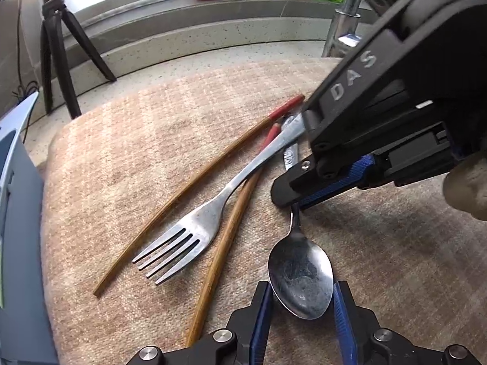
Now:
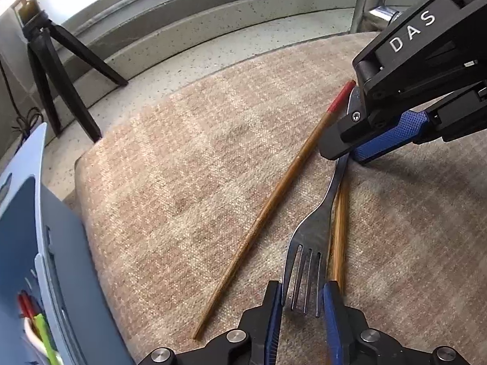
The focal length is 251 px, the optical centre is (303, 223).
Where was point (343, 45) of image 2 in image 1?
[303, 66]
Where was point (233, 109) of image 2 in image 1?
[183, 107]
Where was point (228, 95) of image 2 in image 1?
[184, 96]
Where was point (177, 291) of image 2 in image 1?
[91, 247]
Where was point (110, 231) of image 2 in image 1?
[59, 191]
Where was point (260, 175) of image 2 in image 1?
[185, 161]
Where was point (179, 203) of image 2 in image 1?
[115, 175]
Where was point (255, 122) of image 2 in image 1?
[197, 119]
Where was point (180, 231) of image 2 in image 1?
[108, 198]
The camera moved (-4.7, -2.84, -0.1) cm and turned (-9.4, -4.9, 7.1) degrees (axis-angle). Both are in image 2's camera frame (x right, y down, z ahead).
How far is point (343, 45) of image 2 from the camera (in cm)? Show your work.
Same point in image 1: (303, 66)
Lens distortion: too large to triangulate
Estimated depth ~ 21.1 cm
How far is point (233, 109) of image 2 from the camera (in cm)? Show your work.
Same point in image 1: (183, 107)
Lens distortion: too large to triangulate
Estimated depth ~ 17.1 cm
